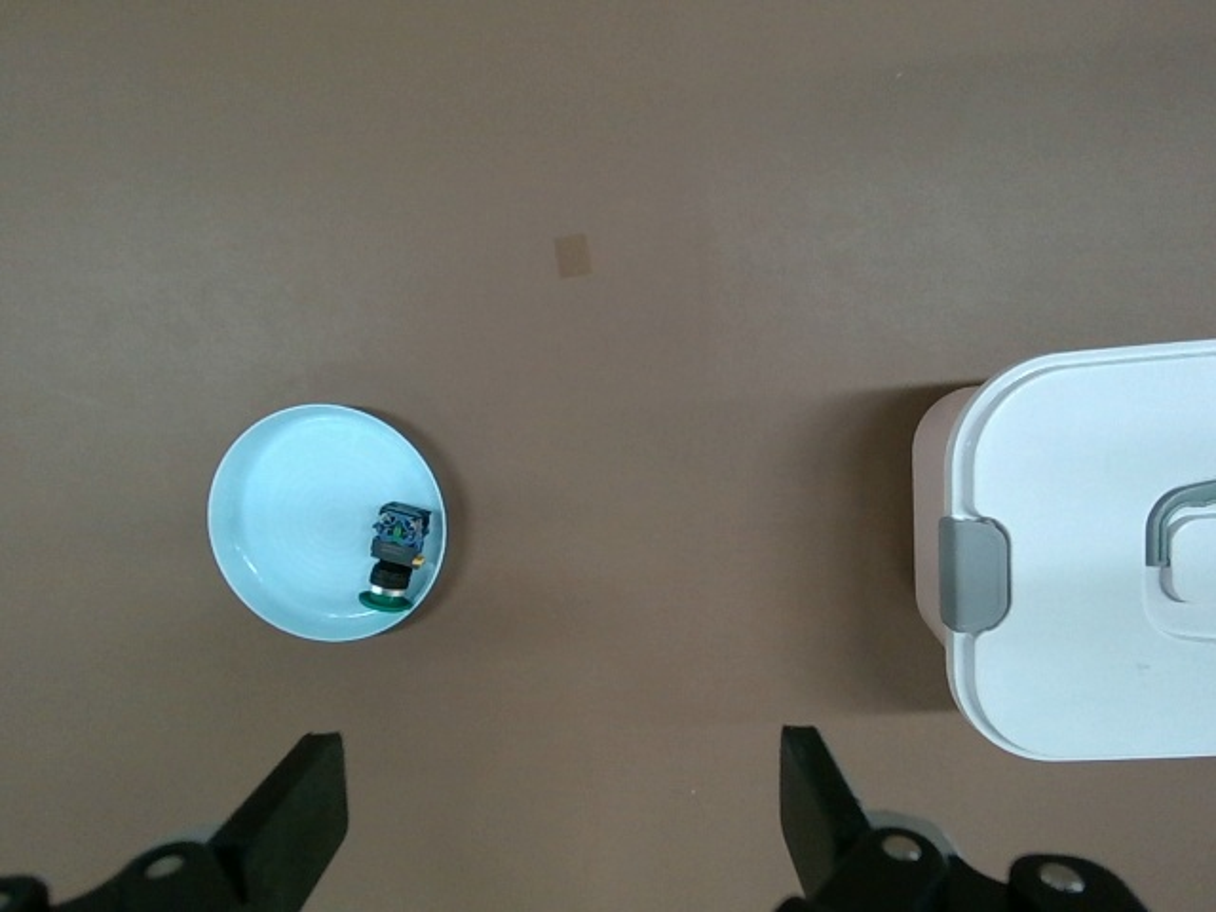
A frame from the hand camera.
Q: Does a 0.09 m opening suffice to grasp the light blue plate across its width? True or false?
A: False
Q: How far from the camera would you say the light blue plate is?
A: Around 0.573 m
